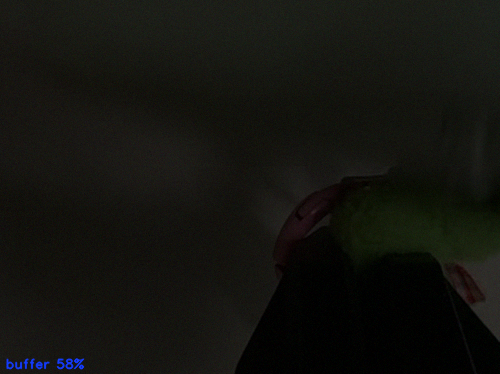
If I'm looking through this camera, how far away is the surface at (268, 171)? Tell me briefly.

I'd say 0.113 metres.

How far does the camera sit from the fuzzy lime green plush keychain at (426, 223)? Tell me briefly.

That's 0.074 metres.

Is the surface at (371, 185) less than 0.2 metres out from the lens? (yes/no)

Yes

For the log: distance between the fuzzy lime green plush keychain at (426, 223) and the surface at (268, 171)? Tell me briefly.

They're about 0.044 metres apart.

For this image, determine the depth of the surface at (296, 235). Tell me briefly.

Maybe 0.080 metres.

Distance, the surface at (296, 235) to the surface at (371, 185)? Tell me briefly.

Approximately 0.013 metres.

